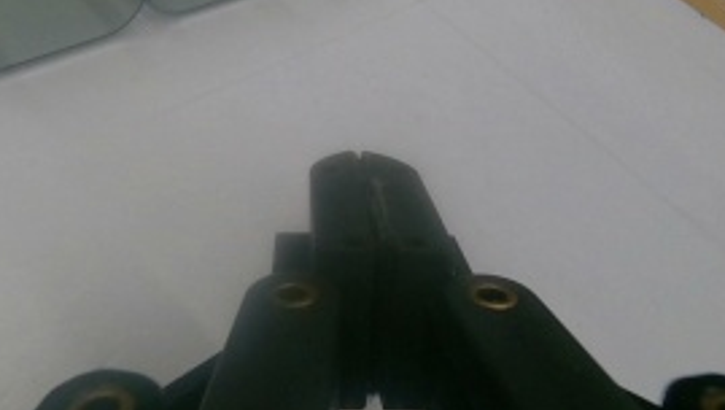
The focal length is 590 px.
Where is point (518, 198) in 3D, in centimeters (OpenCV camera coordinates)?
(4.9, -0.2, 19.1)

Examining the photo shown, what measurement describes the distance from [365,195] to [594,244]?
0.393 ft

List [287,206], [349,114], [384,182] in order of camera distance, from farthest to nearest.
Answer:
[349,114], [287,206], [384,182]

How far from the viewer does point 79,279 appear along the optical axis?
0.130 meters

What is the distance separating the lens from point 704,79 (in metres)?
0.275

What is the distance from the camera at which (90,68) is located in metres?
0.165

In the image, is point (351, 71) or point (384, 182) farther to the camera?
point (351, 71)

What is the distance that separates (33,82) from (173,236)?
0.063m

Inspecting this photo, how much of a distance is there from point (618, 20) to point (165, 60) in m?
0.215

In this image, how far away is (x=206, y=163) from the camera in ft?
0.524

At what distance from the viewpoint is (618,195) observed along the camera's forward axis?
0.683ft

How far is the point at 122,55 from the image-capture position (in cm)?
17.2

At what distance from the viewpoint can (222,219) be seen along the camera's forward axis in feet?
0.496

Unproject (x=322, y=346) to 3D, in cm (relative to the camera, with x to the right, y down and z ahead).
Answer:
(-0.5, 1.5, 6.5)

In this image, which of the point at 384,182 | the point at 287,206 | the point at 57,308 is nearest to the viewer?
the point at 384,182

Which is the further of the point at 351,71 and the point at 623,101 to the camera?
the point at 623,101

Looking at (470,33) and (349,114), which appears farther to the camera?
(470,33)

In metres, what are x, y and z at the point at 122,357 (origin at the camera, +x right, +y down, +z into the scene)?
(-0.052, 0.033, 0.124)

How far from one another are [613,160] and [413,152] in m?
0.080

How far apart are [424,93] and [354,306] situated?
13.8 cm

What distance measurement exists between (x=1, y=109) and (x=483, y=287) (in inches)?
5.44

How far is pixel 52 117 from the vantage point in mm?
152

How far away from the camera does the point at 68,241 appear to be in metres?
0.134
